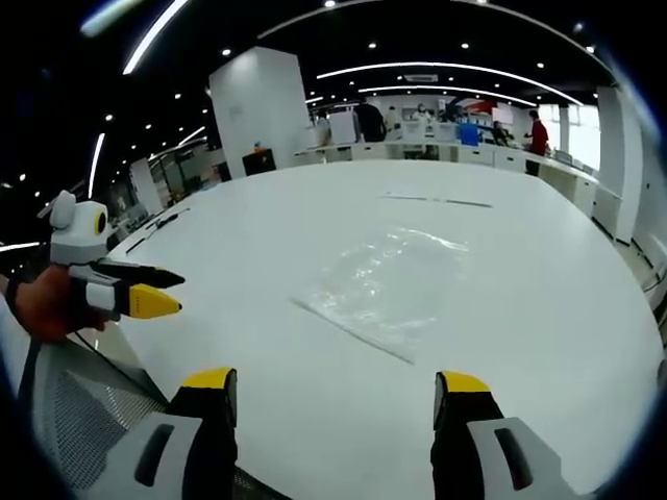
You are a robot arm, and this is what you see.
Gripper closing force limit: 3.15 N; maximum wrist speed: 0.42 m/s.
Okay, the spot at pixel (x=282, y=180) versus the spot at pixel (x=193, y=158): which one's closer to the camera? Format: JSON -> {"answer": "spot at pixel (x=282, y=180)"}
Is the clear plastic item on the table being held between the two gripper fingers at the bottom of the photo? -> No, the clear plastic item is lying flat on the table, away from those fingers.
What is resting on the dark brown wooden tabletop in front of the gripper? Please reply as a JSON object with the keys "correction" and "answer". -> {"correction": "The tabletop is white, not dark brown wood.", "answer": "A clear, shiny sheet or bag of plastic is resting on it."}
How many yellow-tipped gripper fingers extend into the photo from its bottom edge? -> Two fingers
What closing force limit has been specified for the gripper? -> The specified closing force limit for the gripper is 3.15 N.
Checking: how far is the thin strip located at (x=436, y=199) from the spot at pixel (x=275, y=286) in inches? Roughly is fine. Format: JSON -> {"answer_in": 17}
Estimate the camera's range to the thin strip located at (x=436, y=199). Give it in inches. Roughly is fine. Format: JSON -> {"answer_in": 19}
